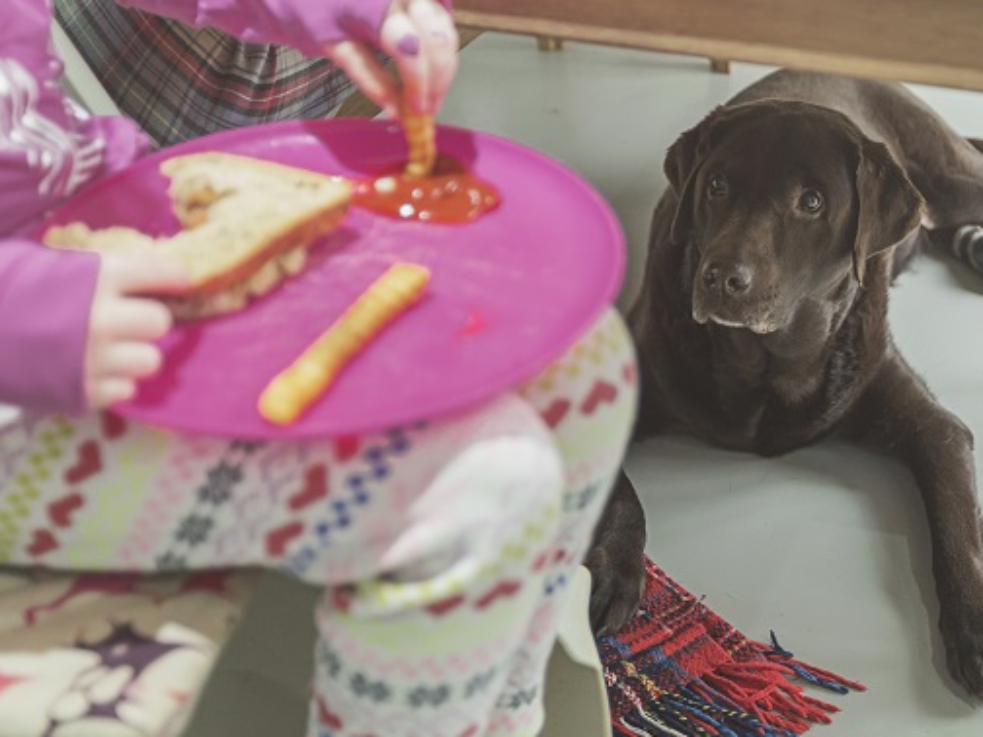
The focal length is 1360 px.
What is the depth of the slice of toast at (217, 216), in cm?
85.8
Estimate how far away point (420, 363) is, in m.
0.834
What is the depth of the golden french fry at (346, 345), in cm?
78.0
